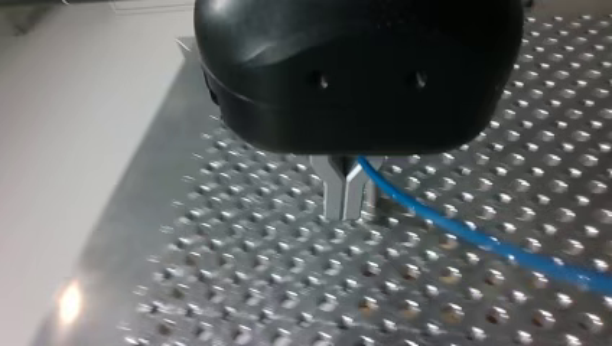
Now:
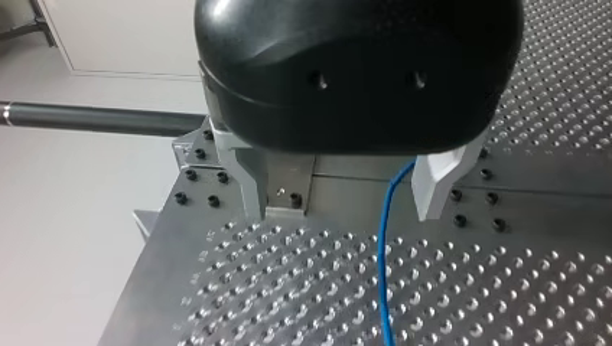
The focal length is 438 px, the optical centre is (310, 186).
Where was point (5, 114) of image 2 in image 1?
out of view
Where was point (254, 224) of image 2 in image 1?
hidden
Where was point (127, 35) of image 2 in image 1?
out of view
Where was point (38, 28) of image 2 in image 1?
out of view
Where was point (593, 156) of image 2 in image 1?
out of view
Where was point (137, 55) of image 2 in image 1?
out of view
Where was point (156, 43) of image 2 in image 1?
out of view
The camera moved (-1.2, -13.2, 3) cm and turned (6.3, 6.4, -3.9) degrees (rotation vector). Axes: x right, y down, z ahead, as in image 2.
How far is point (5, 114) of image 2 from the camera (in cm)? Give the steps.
Match in image 1: out of view, so can't triangulate
Estimated depth ~ 53.3 cm
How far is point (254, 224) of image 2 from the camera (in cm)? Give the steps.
Match in image 1: hidden, so can't triangulate
Estimated depth ~ 36.7 cm
